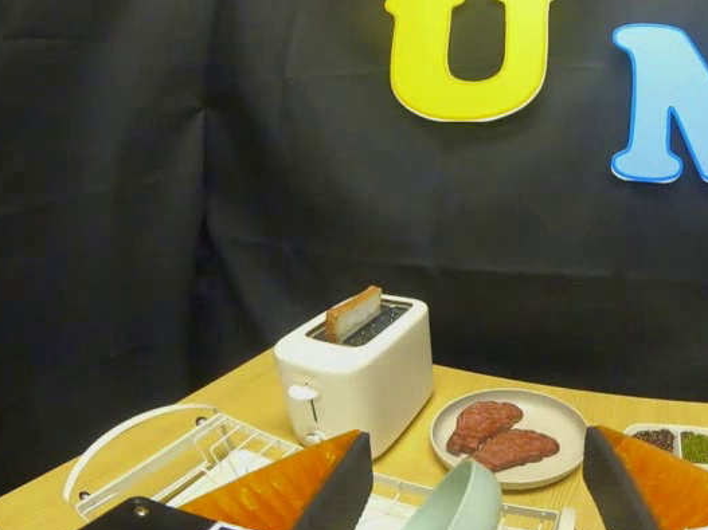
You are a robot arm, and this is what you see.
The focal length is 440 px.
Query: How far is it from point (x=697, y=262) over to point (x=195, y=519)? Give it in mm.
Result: 730 mm
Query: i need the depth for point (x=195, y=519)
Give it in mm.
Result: 82 mm
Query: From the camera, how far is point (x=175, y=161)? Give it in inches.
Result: 34.5 in
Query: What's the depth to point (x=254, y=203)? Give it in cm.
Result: 90.5 cm
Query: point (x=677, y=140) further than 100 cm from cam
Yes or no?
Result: no
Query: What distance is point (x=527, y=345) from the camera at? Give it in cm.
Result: 70.3 cm
